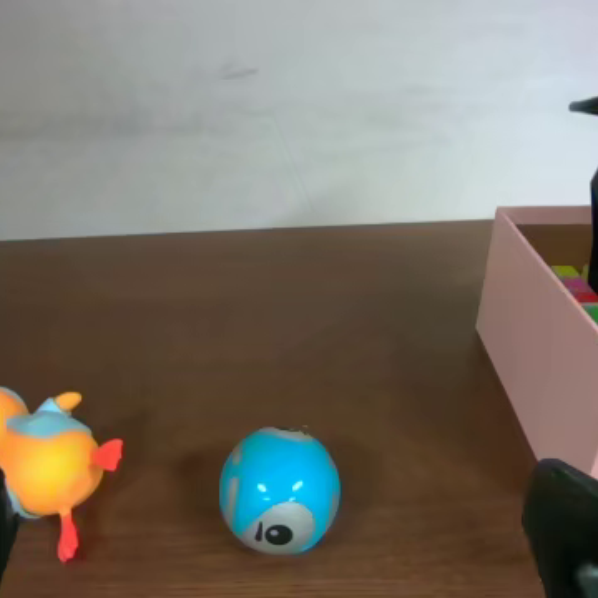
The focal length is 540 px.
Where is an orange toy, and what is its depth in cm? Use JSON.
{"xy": [42, 447], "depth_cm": 27.3}
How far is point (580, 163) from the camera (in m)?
0.59
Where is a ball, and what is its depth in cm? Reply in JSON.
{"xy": [278, 474], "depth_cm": 24.4}
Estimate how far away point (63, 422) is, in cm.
28.7
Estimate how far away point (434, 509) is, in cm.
28.8
